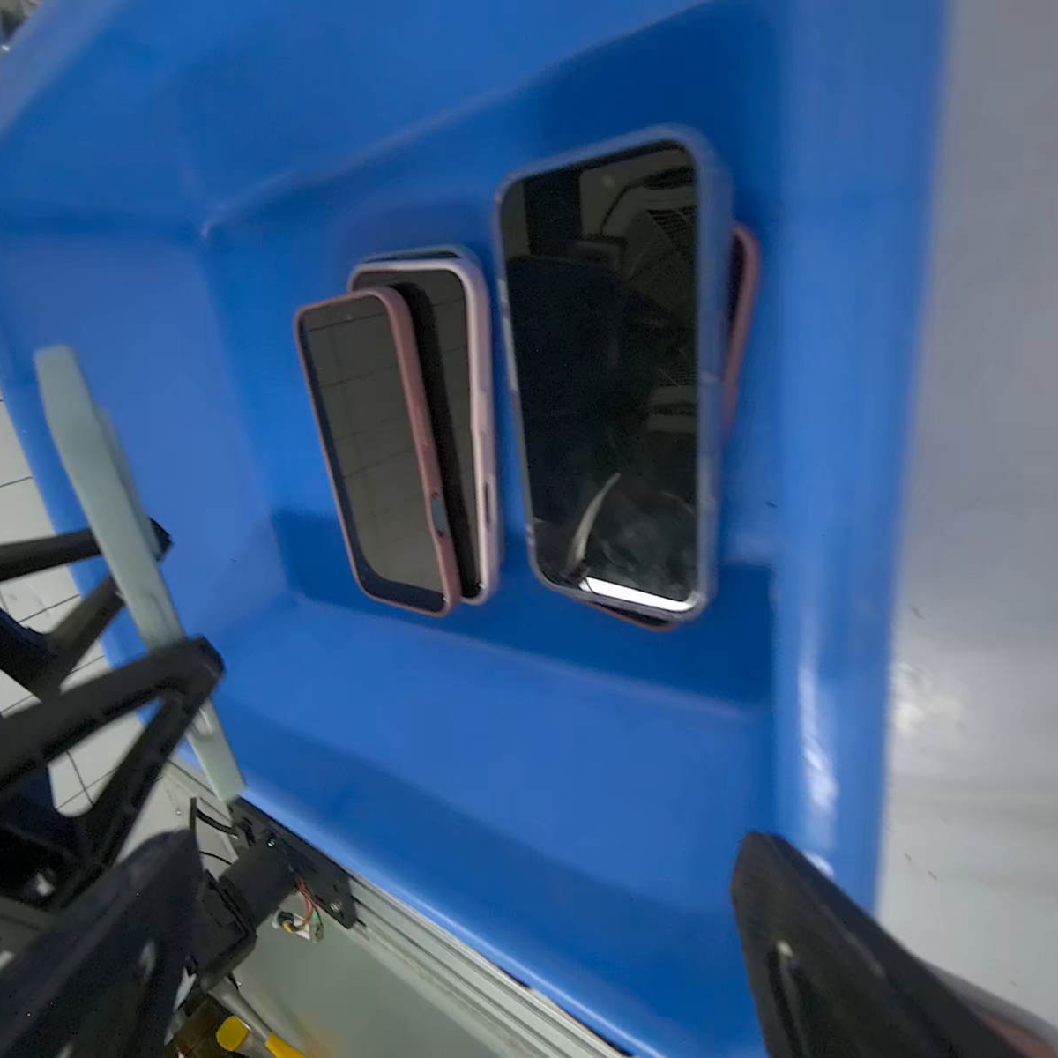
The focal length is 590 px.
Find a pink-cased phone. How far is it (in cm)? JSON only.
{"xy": [409, 600], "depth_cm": 31.5}
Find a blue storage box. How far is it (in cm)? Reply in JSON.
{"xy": [538, 762], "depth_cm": 26.1}
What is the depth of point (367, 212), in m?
0.29
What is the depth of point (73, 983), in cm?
6.3
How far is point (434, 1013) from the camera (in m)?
0.54
